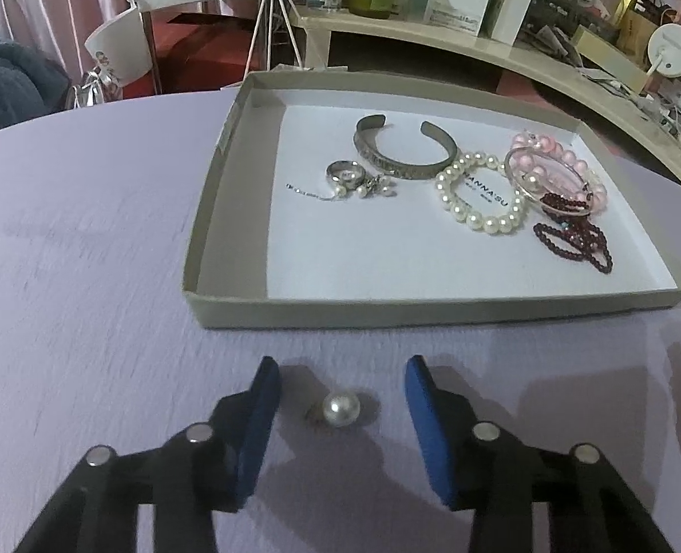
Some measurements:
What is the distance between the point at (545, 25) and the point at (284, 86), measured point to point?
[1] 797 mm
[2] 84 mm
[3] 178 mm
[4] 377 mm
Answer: [1]
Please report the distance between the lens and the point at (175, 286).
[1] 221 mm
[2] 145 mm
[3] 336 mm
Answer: [2]
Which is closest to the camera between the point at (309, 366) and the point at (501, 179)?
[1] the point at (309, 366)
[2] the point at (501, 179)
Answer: [1]
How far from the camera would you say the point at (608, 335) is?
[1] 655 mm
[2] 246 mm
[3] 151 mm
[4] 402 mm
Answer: [3]
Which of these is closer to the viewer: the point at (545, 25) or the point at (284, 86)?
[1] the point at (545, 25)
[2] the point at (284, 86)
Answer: [2]
